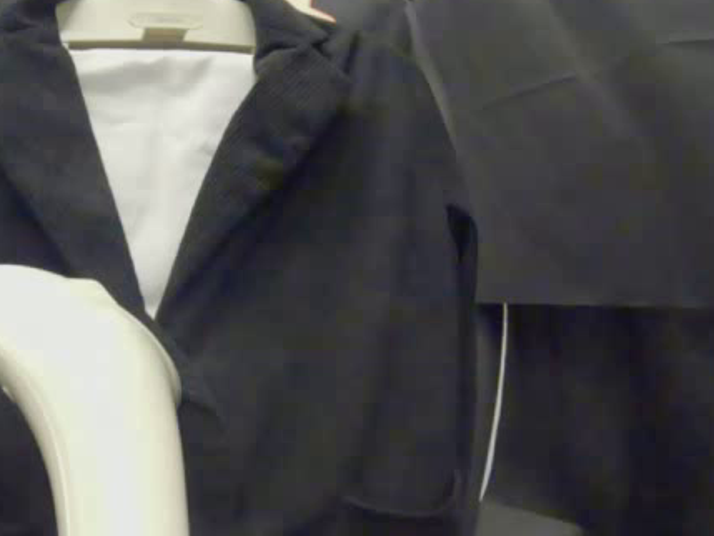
distance from the point at x=85, y=27 to the dark jacket at x=322, y=332: 25.8 cm
distance from the point at x=425, y=428 to the point at x=212, y=197: 19.0 cm
distance from the point at x=183, y=352 to the point at x=403, y=372: 13.2 cm
